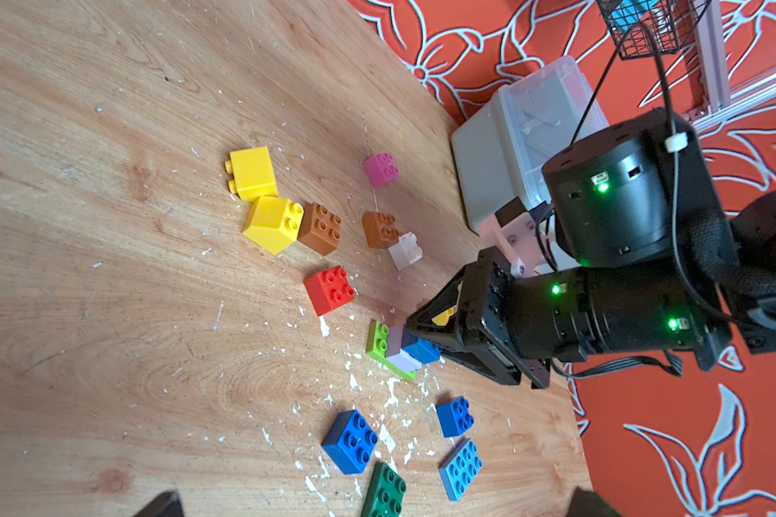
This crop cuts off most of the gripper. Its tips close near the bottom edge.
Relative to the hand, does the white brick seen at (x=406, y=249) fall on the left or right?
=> Right.
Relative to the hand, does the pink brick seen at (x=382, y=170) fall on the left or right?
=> Right.
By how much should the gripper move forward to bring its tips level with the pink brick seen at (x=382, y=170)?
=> Approx. 40.1 cm.
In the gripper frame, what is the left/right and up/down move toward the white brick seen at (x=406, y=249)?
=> 3.9 cm to the right, then 7.2 cm down.
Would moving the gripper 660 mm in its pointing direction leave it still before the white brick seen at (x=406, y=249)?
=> Nope.
